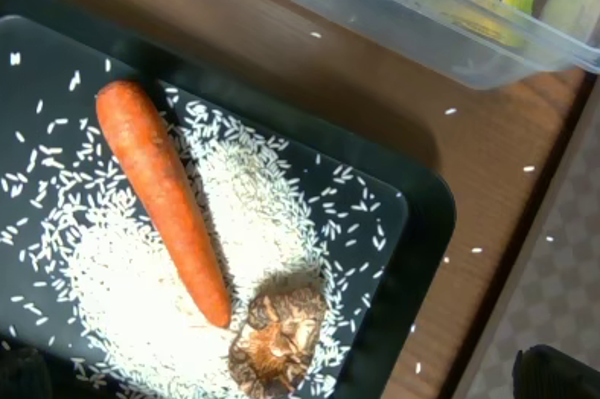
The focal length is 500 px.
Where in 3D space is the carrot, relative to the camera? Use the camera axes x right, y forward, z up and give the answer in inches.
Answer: (-2.9, 9.4, 1.5)
